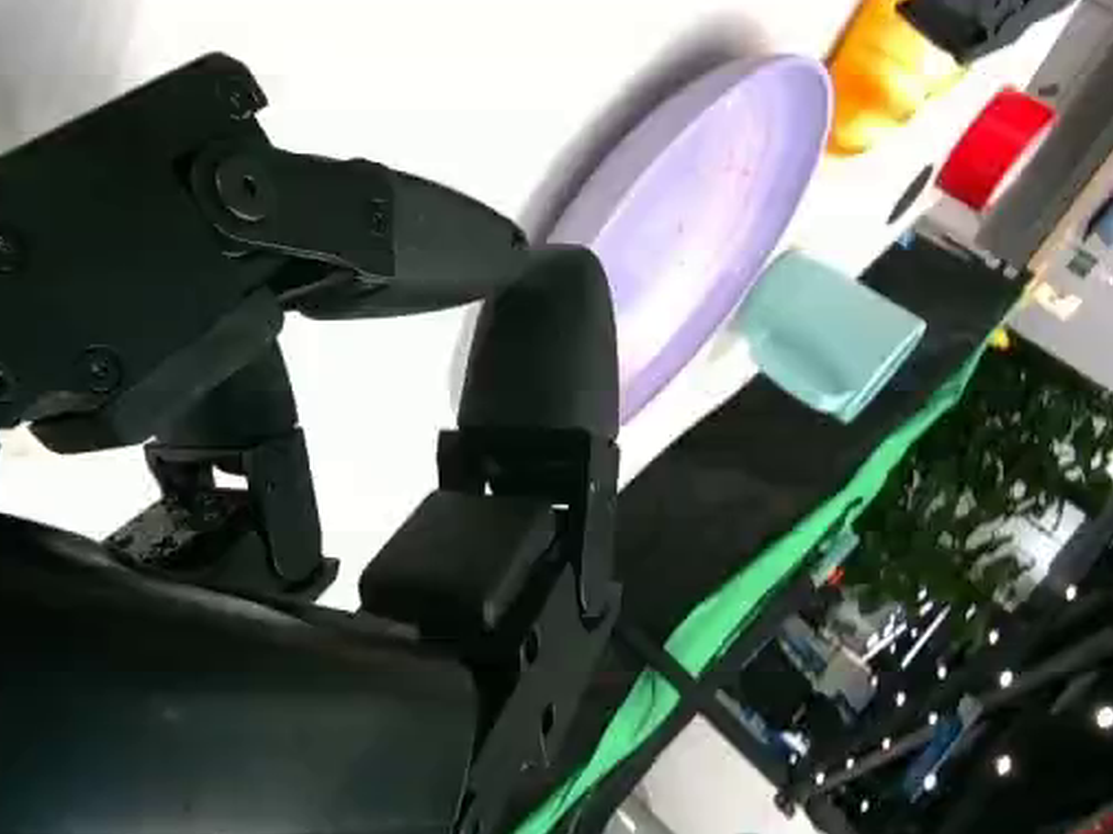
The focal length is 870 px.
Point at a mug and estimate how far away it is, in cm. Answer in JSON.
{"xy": [835, 330], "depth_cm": 52.5}
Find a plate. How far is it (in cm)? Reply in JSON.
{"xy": [714, 178], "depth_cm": 37.7}
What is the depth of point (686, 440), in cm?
103.5
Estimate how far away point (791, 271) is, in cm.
54.5
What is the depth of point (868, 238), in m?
0.71
